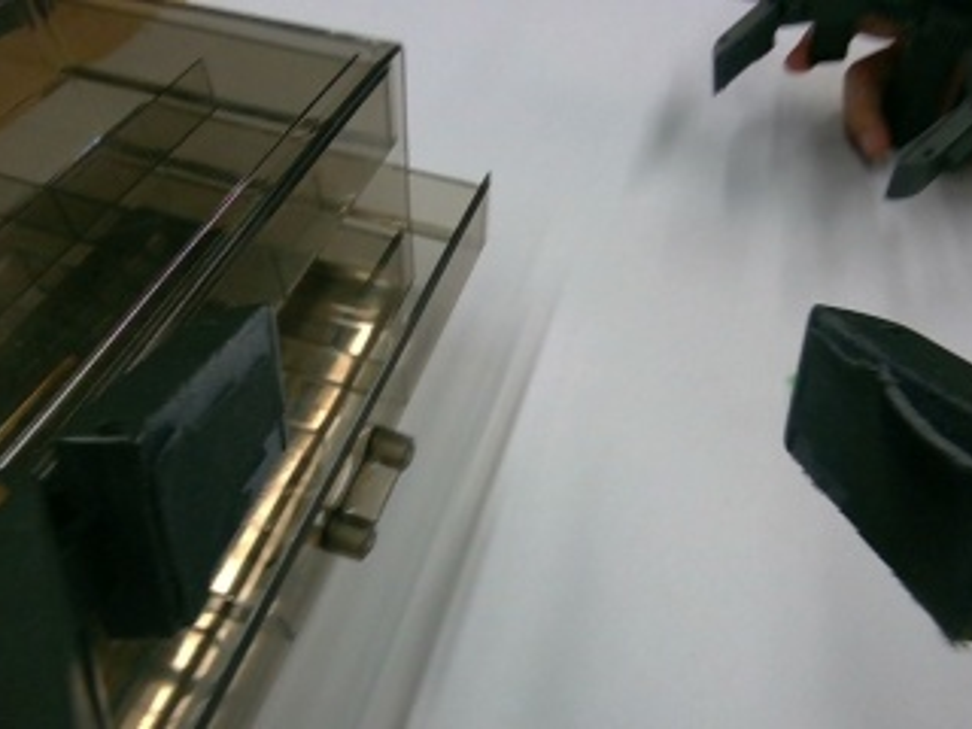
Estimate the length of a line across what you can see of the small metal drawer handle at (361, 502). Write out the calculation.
Real size: about 3.2 cm
Endpoints: (340, 552), (393, 433)
Size in pixels = sqrt((393 - 340)^2 + (552 - 433)^2) = 130 px
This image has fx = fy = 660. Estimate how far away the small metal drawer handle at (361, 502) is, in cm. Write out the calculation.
Depth = focal length * real size / size in pixels = 660 * 3.2 / 130 = 16.2 cm
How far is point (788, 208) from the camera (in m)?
0.329
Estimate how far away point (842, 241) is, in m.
0.314
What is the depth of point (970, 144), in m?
0.256
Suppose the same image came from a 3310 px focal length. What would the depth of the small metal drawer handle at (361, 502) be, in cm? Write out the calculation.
Depth = focal length * real size / size in pixels = 3310 * 3.2 / 130 = 81.5 cm
